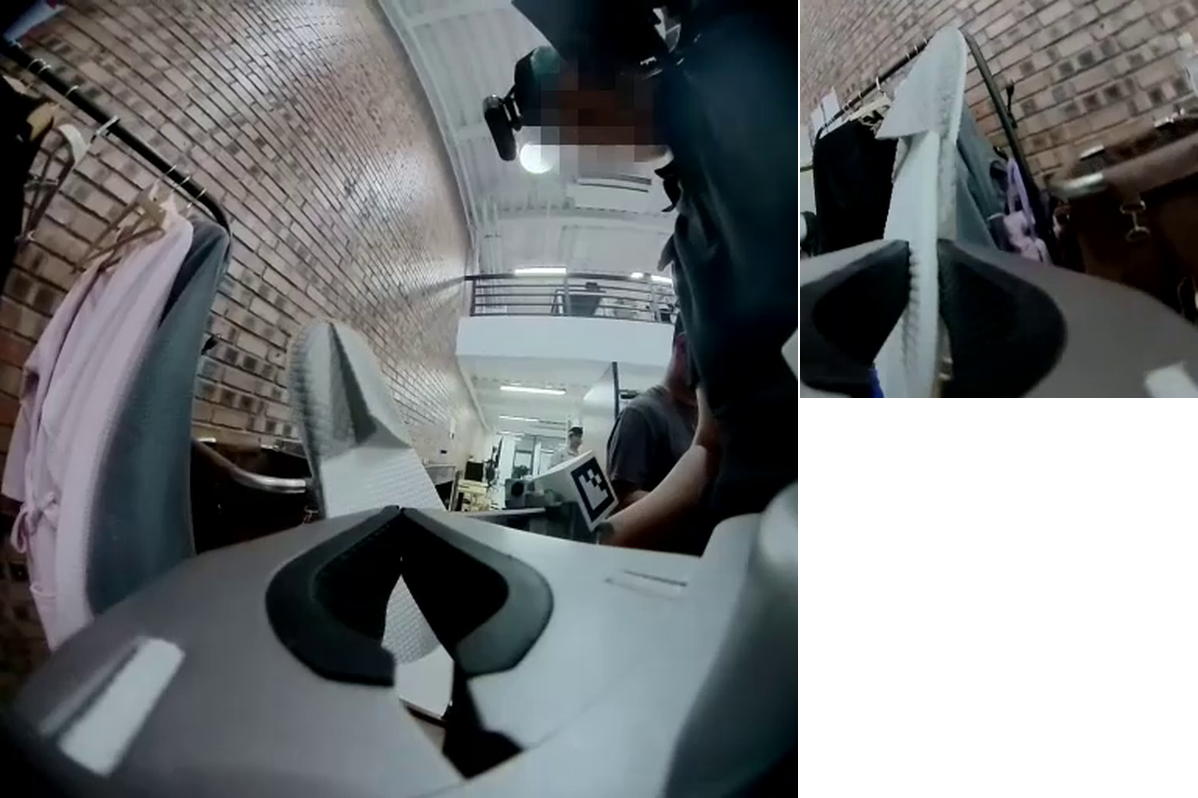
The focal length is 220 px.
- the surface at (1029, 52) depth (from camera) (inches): 25.5
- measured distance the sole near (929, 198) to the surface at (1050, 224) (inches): 18.8
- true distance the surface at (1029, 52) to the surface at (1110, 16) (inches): 11.0
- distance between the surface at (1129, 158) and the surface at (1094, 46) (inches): 13.3
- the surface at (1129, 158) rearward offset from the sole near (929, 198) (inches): 20.1
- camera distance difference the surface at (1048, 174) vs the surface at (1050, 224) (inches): 7.8
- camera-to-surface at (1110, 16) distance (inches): 21.0
